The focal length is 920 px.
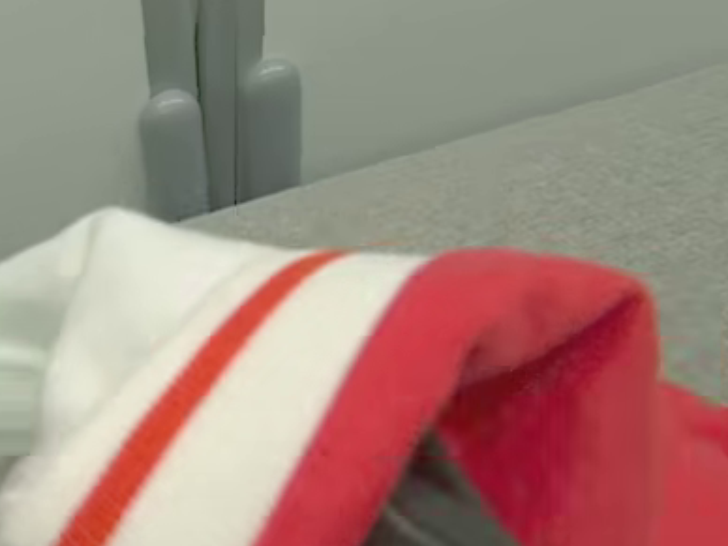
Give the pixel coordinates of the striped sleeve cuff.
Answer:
(231, 500)

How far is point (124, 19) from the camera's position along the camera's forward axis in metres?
0.496

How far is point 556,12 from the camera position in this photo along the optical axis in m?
0.658

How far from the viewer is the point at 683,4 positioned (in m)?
0.715

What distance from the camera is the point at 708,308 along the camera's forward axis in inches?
10.53

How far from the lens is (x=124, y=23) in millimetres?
497

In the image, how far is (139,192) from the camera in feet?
1.880

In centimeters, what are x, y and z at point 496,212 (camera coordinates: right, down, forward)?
(3.9, -1.8, 30.2)

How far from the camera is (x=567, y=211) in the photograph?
0.993ft

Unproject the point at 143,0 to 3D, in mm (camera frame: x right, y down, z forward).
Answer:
(-119, -150, 495)

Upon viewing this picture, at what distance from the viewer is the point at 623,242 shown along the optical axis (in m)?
0.290
